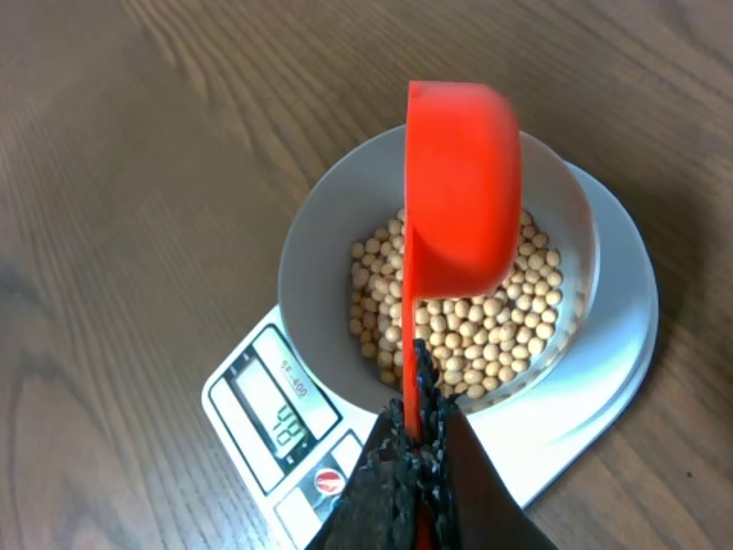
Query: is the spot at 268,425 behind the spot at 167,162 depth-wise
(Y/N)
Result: N
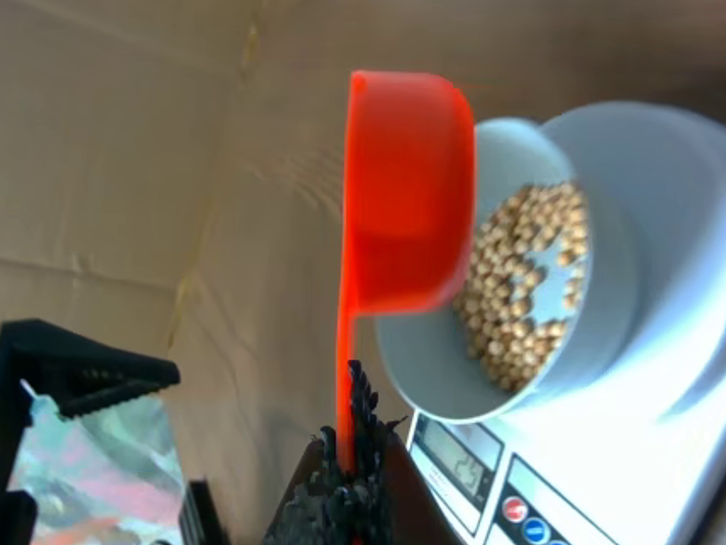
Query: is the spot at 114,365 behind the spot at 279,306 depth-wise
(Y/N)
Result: N
